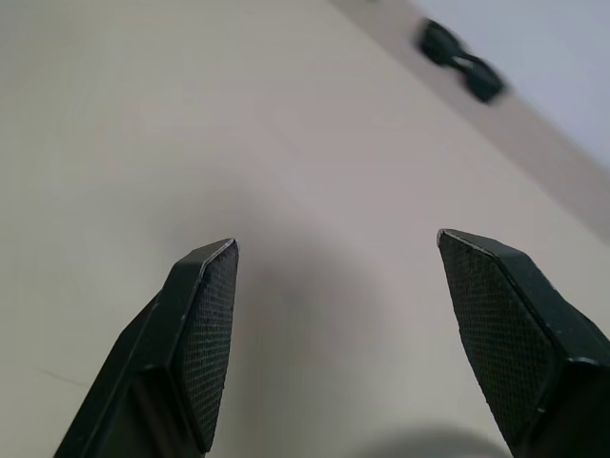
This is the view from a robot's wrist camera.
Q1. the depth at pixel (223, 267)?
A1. I'd say 3.4 in.

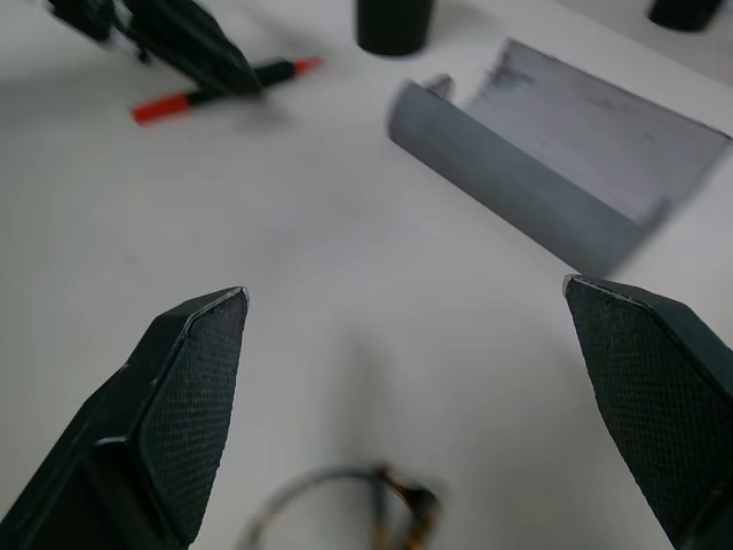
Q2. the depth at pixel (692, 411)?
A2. I'd say 2.5 in.

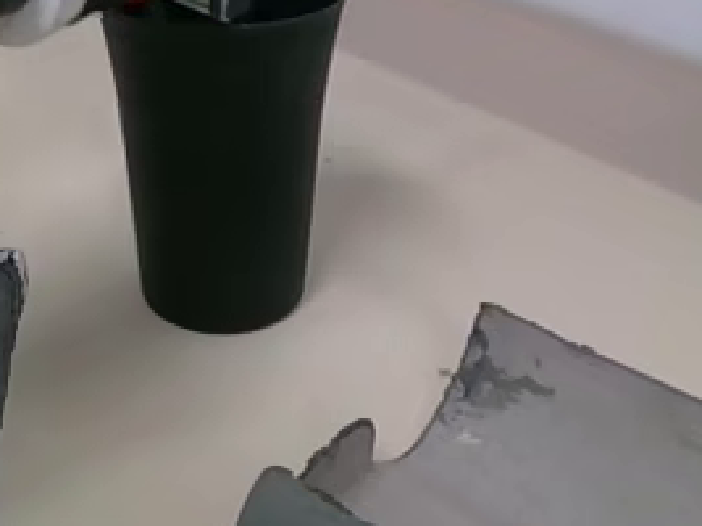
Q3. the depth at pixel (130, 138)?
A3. I'd say 12.7 in.

